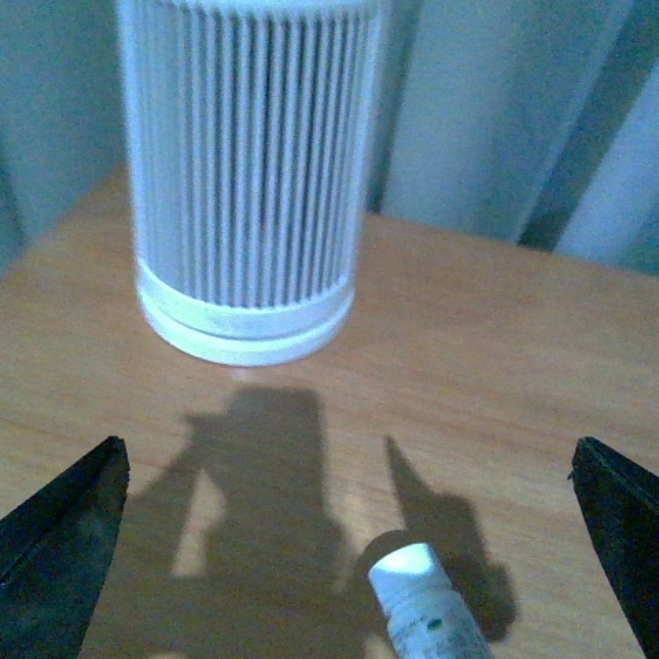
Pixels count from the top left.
How should I move — left/right, up/down — so the gripper aims at the ribbed cylinder located at <247, 179> (mm)? Roughly is fine.
left: 30 millimetres, up: 15 millimetres
How should I move — left/right, up/down — so the gripper aims at the medicine bottle located at <418, 604> (mm)? Roughly is fine.
right: 29 millimetres, down: 92 millimetres
how far do the fingers have to go forward to get to the medicine bottle located at <418, 604>
(in mm) Roughly is fine.
about 32 millimetres
How much more must the gripper move forward for its fingers to be level with the ribbed cylinder located at <247, 179> (mm)? Roughly is fine.
about 143 millimetres
